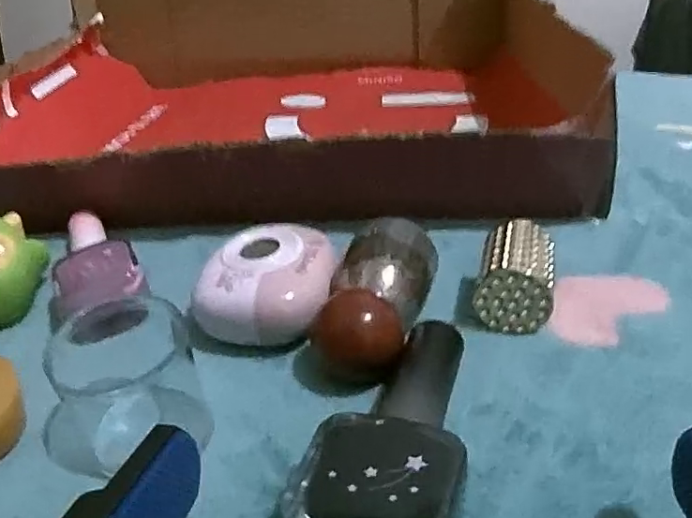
Should the camera pan left to bring the purple bottle at 96,276 to the centre of the shot?
Yes.

Turning the photo upside down by spinning it 180 degrees, on which side would the studded cylinder at 513,276 appear, left or right?
Left.

Scanning the image like a line of English text, which would you come to first, the purple bottle at 96,276 or the studded cylinder at 513,276?
The purple bottle.

